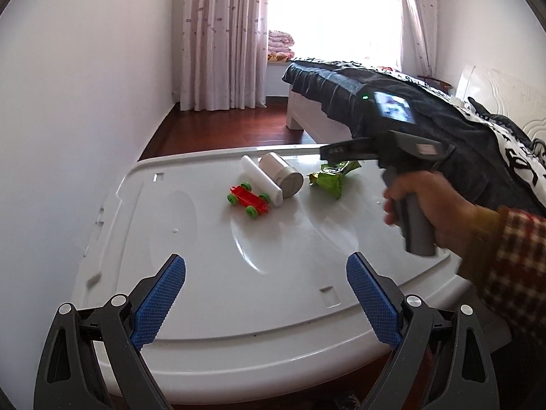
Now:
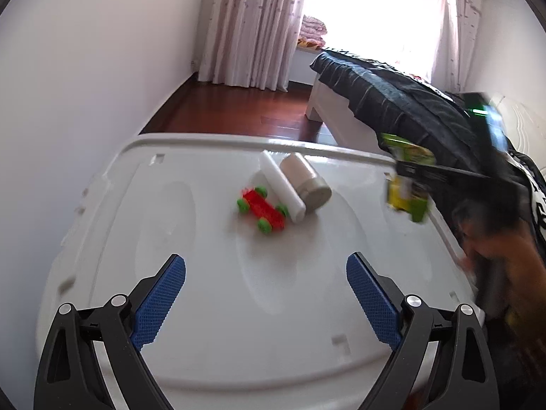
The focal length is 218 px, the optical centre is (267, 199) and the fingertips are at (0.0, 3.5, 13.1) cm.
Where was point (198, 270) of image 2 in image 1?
[200, 257]
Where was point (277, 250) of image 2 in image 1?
[264, 228]
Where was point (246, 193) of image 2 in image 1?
[234, 189]
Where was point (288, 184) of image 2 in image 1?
[266, 176]
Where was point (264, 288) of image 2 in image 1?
[257, 258]
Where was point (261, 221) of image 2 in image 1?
[248, 209]
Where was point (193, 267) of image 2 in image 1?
[195, 258]
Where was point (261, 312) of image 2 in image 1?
[255, 276]
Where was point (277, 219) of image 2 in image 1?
[261, 205]
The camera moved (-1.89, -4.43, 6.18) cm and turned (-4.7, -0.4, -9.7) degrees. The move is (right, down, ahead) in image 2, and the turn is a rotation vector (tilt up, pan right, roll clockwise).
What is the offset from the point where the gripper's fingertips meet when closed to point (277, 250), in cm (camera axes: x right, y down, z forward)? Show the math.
Match in image 1: (264, 228)
Lens distortion: small
With the camera's turn undone = (264, 228) rotated by (4.7, 0.4, 9.7) degrees = (262, 209)
Disparity in y = 209 - 250 = -41 px
Pixels from centre = 209 - 199 = 10 px
Depth = (focal length * move down - pixels from centre * move ahead) / disparity = (218 * (-4.43) - 10 * 6.18) / (-41) = (-965.74 - 61.8) / (-41) = -1027.54 / (-41) = 25.1 cm
Right of the camera: about 1.3 cm
Down from the camera: about 6.0 cm
Offset = (right, down, depth) - fingertips = (1.3, 6.0, 25.1) - (0.0, 3.5, 13.1) = (1.3, 2.5, 12.0) cm
Between the fingers? no
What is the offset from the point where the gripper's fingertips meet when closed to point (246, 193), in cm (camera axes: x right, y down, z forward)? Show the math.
Match in image 1: (234, 189)
Lens distortion: small
With the camera's turn undone = (234, 189) rotated by (4.7, 0.4, 9.7) degrees = (239, 166)
Disparity in y = 166 - 193 = -27 px
Pixels from centre = 166 - 199 = -33 px
Depth = (focal length * move down - pixels from centre * move ahead) / disparity = (218 * (-4.43) - (-33) * 6.18) / (-27) = (-965.74 - (-203.94)) / (-27) = -761.8 / (-27) = 28.2 cm
Right of the camera = (x - centre x) * depth / focal length = (246 - 267) * 28.2 / 218 = -2.7 cm
Down from the camera = (y - centre y) * depth / focal length = (193 - 199) * 28.2 / 218 = -0.8 cm
Offset = (right, down, depth) - fingertips = (-2.7, -0.8, 28.2) - (0.0, 3.5, 13.1) = (-2.7, -4.3, 15.1) cm
Between the fingers? no
